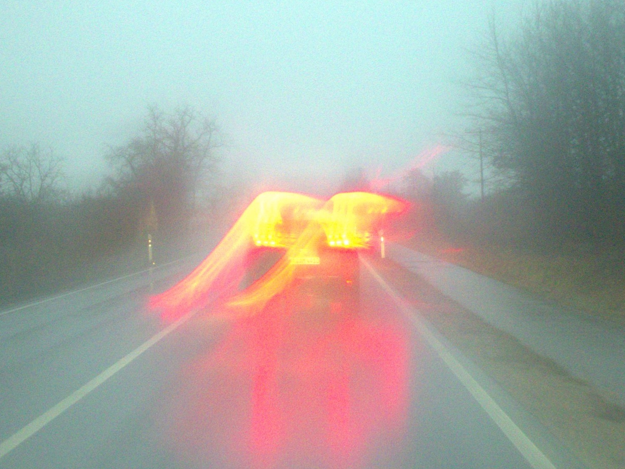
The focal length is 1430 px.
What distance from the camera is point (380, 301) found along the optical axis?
20697mm

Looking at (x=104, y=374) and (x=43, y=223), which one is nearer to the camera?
(x=104, y=374)

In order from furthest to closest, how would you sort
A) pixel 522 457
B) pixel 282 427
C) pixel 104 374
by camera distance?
1. pixel 282 427
2. pixel 104 374
3. pixel 522 457

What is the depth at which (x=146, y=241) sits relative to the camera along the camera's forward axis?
52.0 meters

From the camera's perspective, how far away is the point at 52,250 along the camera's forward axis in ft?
159

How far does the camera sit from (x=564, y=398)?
42.1ft

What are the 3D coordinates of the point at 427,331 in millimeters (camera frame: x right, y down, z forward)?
(1552, 1299, 19137)

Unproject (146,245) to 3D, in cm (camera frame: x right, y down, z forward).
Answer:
(-601, 42, 5203)

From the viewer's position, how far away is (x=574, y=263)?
1421 inches

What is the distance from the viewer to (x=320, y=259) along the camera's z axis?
2072 cm

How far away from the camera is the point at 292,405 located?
20.7m

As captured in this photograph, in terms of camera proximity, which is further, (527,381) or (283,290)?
(283,290)

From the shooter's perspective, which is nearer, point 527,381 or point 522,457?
point 522,457

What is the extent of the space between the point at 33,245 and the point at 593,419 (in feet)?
114

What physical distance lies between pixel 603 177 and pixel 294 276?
126 ft

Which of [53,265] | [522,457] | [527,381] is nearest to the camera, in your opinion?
[522,457]

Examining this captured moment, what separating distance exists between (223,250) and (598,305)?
413 inches

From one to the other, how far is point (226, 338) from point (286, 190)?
231 cm

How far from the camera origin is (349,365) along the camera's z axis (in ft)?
68.1

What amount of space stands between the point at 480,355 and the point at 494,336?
292 centimetres

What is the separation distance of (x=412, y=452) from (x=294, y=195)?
1186 centimetres

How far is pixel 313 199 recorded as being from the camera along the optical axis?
2064cm

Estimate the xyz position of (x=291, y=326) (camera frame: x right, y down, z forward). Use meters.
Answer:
(-0.31, 1.33, 20.81)
